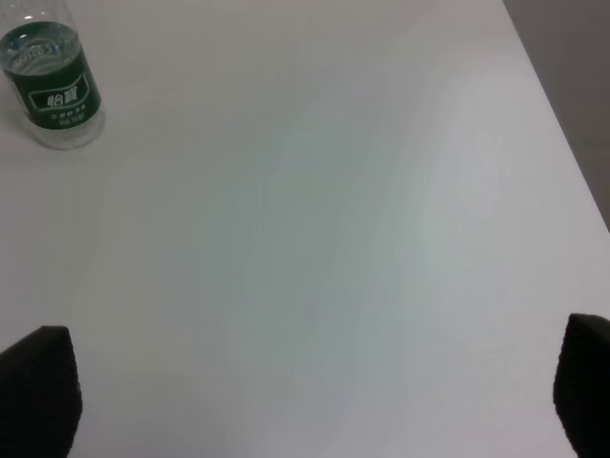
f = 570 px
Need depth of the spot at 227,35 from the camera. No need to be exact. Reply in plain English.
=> 55 centimeters from the camera.
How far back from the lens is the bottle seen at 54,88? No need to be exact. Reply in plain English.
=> Somewhere near 42 centimeters.
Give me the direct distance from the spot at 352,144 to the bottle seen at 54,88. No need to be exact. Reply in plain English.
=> Somewhere around 23 centimeters.
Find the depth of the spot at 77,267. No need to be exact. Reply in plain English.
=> 39 centimeters.
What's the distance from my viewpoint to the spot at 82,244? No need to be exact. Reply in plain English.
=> Its depth is about 40 centimeters.
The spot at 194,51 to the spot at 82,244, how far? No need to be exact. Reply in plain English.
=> Roughly 23 centimeters in a straight line.
